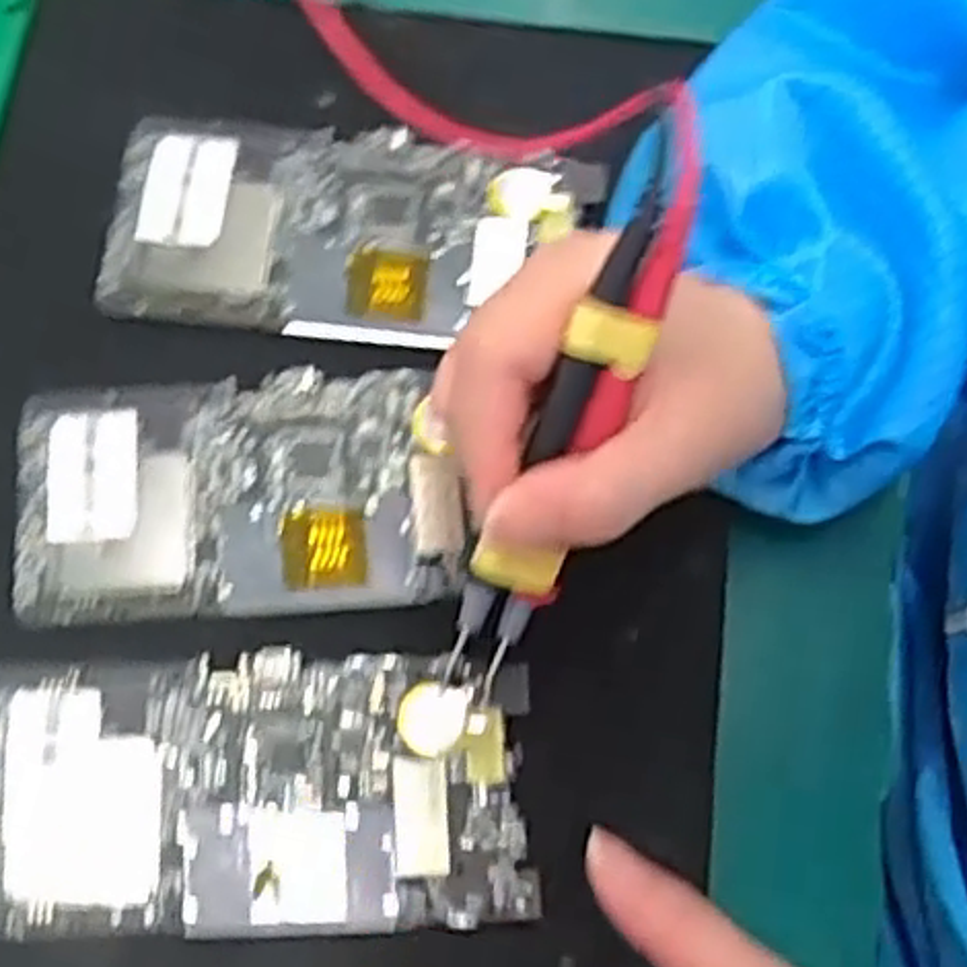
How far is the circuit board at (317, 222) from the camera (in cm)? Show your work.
Endpoints: (124, 145), (604, 196)
Actual size: about 15.5 cm
Size in pixels = sqrt((604 - 124)^2 + (196 - 145)^2) = 483 px
Focal length: about 1200 px
Depth = focal length * actual size / size in pixels = 1200 * 15.5 / 483 = 38.5 cm
